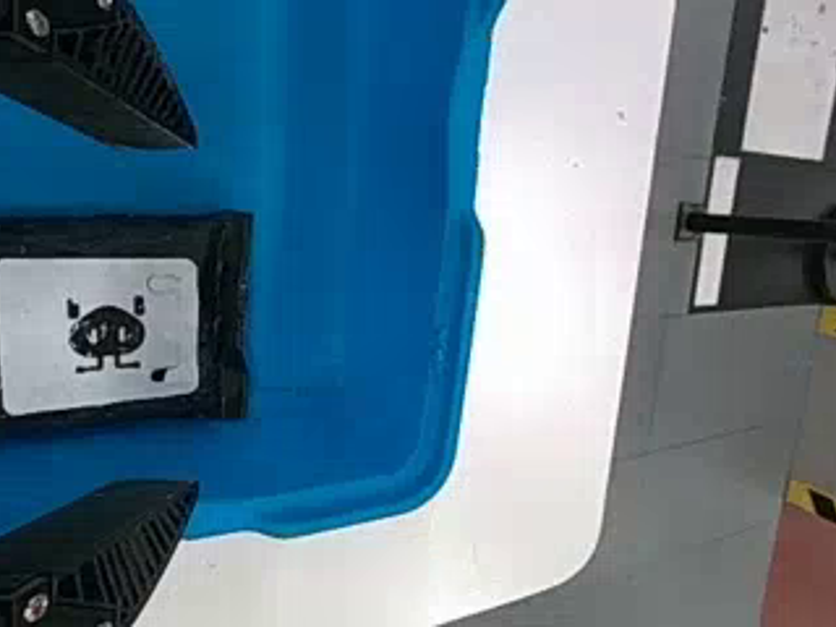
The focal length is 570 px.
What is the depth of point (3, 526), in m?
0.17
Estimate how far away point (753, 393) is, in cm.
181.6
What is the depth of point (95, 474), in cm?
20.4
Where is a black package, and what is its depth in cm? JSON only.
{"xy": [87, 309], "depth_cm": 20.3}
